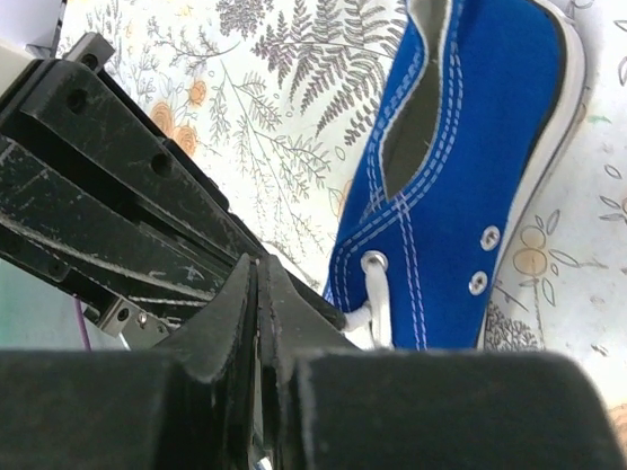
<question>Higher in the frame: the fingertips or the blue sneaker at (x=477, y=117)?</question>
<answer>The blue sneaker at (x=477, y=117)</answer>
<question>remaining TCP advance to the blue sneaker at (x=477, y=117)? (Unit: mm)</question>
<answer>About 41 millimeters</answer>
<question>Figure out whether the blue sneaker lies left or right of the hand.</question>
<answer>Right</answer>
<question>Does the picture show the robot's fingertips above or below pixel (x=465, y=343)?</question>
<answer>Above</answer>
